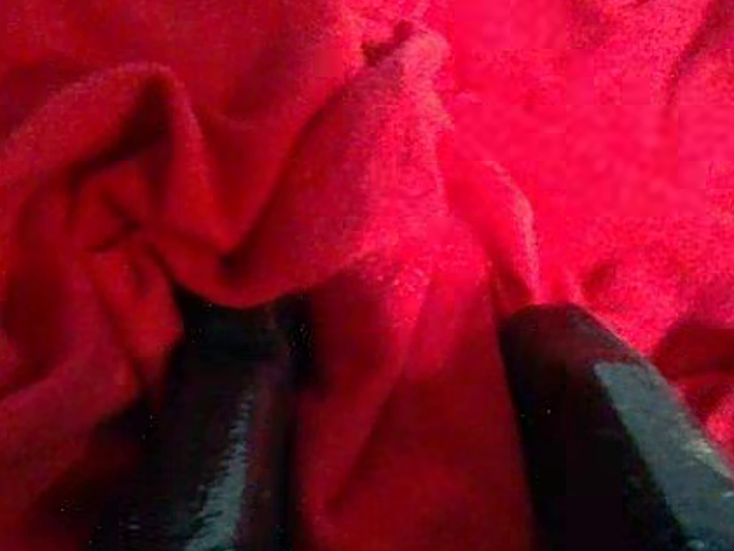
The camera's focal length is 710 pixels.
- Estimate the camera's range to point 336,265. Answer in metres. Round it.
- Approx. 0.07 m
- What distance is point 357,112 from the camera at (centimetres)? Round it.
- Approx. 8 cm
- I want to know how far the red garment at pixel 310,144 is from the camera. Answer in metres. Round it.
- Approx. 0.08 m
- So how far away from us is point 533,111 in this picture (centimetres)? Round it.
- Approx. 12 cm
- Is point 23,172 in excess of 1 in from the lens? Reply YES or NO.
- YES
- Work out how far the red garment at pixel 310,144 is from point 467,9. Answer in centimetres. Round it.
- Approx. 5 cm
